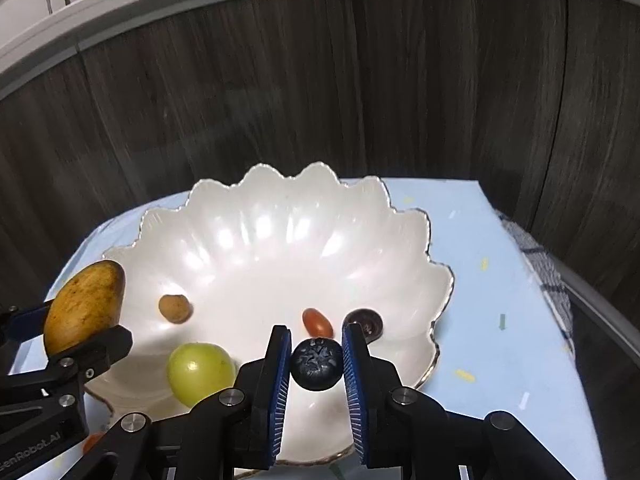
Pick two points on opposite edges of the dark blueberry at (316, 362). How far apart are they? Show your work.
True span ≈ 1.9 cm
Edges: (316, 337), (316, 391)
Apparent span = 391 − 337 = 54 px
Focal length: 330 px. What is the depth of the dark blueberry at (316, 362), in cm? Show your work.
Depth = focal length × true span ÷ apparent span = 330 × 1.9 ÷ 54 = 11.6 cm
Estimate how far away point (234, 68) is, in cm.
44.2
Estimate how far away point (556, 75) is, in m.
0.22
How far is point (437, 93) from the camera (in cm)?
39.5
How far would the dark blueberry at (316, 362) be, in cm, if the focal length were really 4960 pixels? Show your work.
Depth = focal length × true span ÷ apparent span = 4960 × 1.9 ÷ 54 = 174.5 cm
